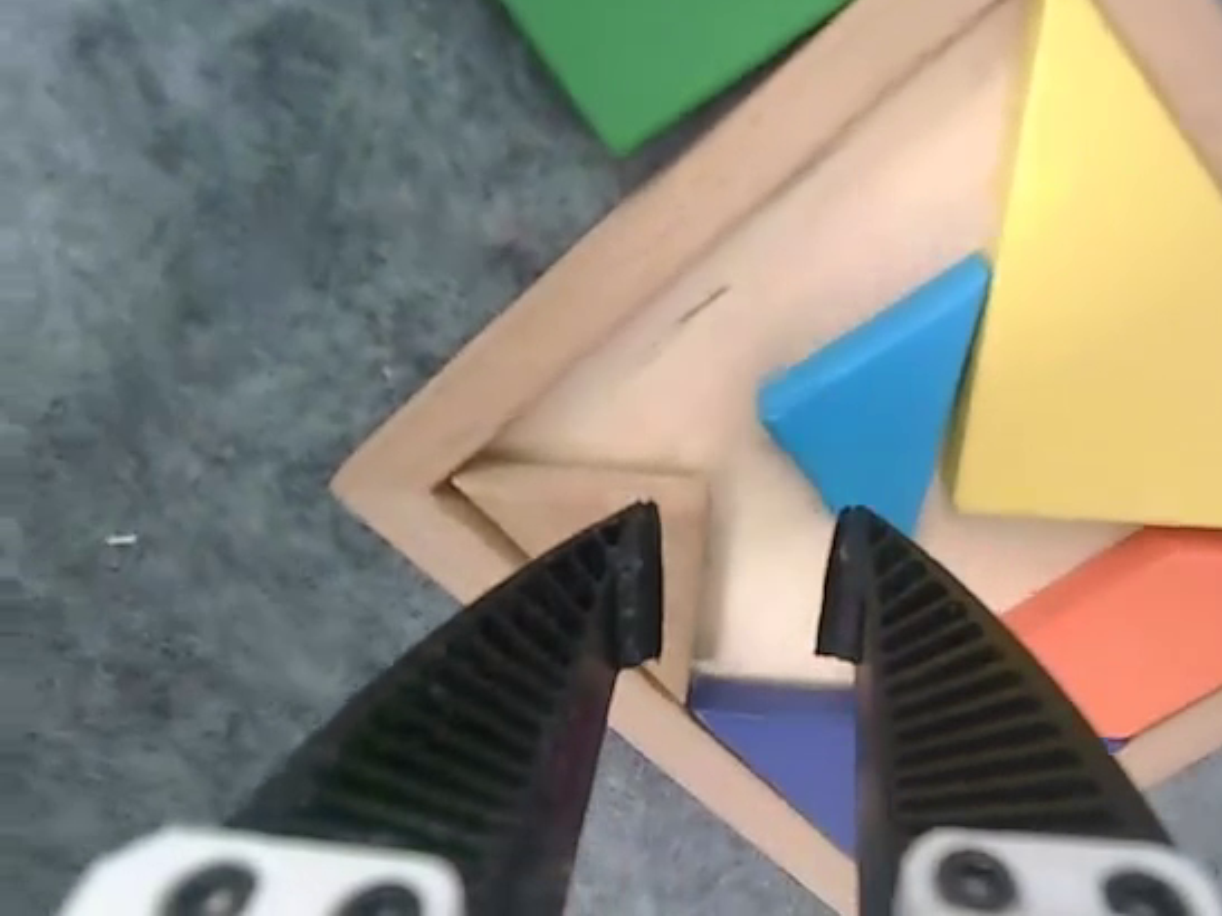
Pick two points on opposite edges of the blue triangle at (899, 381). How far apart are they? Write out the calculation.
True size ≈ 2.0 cm
Edges: (809, 356), (955, 397)
Size in pixels = √((955 - 809)² + (397 - 356)²) = 152 px
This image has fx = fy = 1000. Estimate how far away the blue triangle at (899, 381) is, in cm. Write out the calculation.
Distance from the camera = focal length × true size / size in pixels = 1000 × 2.0 / 152 = 13.2 cm
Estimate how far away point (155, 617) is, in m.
0.156
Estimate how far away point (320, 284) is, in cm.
13.4
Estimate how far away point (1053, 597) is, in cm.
15.0
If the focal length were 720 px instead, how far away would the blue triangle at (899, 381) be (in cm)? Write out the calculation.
Distance from the camera = focal length × true size / size in pixels = 720 × 2.0 / 152 = 9.5 cm
